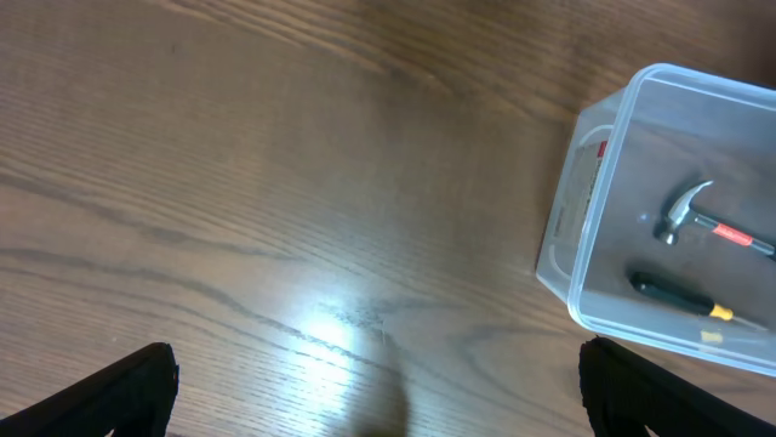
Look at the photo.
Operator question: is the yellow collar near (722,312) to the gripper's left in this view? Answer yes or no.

no

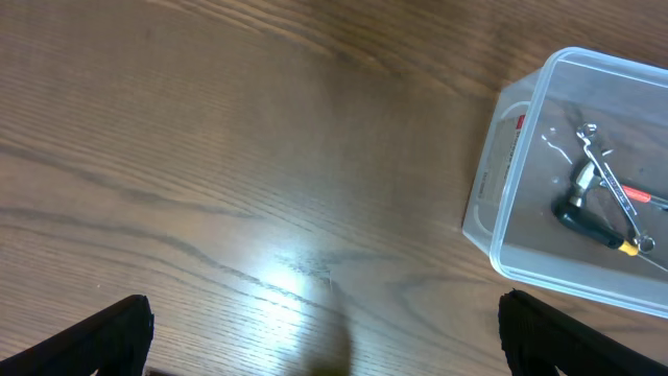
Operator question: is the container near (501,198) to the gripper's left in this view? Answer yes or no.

no

